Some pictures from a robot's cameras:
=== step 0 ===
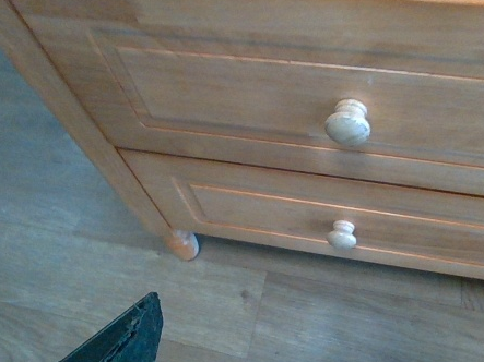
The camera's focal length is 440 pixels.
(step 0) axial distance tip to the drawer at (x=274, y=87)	0.171 meters
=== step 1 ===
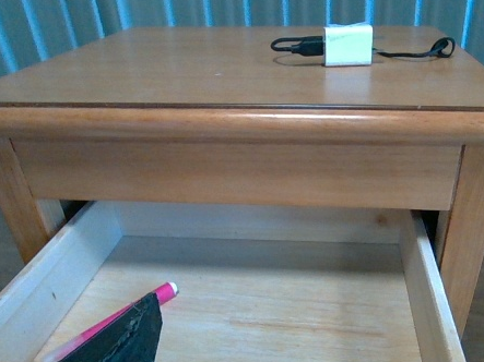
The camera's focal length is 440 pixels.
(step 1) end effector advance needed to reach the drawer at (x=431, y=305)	0.179 meters
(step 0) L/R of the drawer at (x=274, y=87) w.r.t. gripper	Left
